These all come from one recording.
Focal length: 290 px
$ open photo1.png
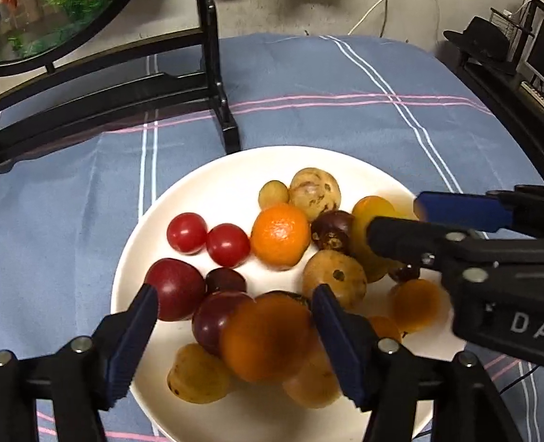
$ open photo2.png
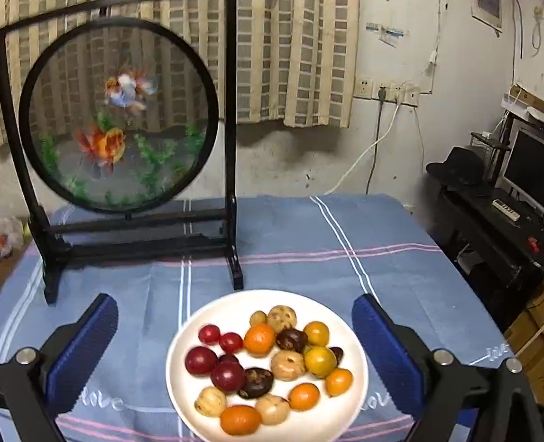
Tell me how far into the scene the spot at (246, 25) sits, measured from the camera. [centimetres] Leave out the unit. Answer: 76.2
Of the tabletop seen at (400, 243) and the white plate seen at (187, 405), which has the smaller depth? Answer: white plate
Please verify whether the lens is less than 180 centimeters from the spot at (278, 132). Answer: Yes
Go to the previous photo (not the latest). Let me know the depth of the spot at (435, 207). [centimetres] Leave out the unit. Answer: 14.3
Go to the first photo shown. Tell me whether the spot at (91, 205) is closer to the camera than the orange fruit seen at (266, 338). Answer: No
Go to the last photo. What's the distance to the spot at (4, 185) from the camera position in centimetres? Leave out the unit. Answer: 91.9
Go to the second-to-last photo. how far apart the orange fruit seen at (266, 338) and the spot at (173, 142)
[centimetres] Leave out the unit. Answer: 25.0
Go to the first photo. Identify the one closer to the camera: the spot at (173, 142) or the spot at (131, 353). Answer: spot at (131, 353)
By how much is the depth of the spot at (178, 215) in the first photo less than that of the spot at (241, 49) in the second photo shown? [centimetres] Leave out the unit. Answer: 59.5
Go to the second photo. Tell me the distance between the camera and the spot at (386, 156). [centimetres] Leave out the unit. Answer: 122.2
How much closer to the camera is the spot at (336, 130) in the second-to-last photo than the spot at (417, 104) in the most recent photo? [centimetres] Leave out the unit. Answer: 80.8
